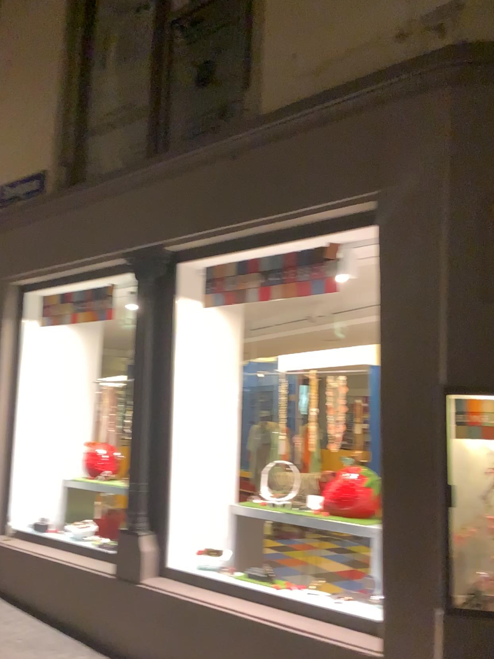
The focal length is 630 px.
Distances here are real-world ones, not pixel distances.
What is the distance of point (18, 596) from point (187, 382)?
7.22 ft

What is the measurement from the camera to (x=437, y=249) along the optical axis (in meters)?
3.07

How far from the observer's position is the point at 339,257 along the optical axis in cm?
382

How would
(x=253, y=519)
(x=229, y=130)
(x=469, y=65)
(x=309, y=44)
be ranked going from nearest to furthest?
(x=469, y=65) < (x=309, y=44) < (x=229, y=130) < (x=253, y=519)

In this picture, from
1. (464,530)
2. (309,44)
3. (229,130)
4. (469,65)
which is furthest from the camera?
(229,130)

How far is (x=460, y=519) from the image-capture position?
2882mm

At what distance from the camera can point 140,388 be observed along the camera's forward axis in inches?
177

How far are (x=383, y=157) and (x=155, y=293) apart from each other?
195cm

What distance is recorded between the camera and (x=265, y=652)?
3.42m

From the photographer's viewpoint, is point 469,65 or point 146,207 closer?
point 469,65

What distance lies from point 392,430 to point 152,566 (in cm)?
208

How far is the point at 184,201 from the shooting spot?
168 inches

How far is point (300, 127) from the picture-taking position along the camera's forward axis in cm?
368

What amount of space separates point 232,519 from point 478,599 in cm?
215

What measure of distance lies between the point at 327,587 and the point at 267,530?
81 cm

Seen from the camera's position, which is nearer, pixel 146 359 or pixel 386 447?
pixel 386 447

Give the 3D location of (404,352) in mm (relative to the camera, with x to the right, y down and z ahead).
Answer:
(775, 116, 3129)

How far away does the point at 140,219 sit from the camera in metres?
4.54

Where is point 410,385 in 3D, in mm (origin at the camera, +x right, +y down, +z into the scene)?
(793, 272, 3085)

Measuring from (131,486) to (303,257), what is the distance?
1995 millimetres

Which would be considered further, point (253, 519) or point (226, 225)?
point (253, 519)

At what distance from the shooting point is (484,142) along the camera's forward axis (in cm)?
304

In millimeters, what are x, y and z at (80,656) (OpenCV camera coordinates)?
(-1081, 2123, 4106)
